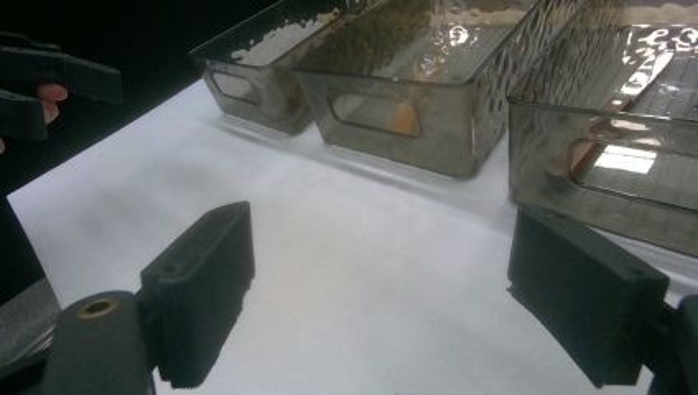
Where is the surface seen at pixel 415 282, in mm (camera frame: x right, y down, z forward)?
(39, 50, 210)

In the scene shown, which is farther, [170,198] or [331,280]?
[170,198]

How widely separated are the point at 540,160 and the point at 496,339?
97mm

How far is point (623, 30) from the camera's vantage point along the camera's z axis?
1.096 ft

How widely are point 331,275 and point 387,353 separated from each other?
0.06 meters

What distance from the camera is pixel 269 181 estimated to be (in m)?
0.32

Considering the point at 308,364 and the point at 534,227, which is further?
the point at 308,364

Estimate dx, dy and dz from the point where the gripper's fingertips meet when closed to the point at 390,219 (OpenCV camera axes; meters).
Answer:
(0.021, 0.009, 0.138)

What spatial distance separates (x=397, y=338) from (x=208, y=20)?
677 mm

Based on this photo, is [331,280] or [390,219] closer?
[331,280]

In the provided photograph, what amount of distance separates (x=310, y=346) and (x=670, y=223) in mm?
191

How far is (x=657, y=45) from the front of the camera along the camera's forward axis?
30.7 centimetres

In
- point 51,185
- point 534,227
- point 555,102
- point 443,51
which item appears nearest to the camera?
point 534,227

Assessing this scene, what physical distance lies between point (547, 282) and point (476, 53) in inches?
14.06

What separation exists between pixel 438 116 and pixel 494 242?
0.09m

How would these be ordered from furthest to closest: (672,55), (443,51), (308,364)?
(443,51) > (672,55) > (308,364)

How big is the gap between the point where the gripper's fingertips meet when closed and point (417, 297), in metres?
0.11

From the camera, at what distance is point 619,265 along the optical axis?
64 mm

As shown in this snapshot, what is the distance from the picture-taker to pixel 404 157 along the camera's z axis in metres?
0.28

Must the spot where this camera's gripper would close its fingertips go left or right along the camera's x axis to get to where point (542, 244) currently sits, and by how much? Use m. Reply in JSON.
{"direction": "right", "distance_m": 0.035}

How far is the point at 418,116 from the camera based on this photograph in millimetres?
237

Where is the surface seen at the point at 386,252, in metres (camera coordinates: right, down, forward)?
(0.024, 0.035, 0.231)

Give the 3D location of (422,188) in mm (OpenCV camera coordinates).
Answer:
(54, -7, 263)

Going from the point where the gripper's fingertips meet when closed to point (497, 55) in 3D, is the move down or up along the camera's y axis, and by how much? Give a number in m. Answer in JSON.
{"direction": "up", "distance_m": 0.095}

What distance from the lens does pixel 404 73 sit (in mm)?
389

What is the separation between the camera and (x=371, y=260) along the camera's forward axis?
230 millimetres

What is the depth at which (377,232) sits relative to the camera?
0.24 meters
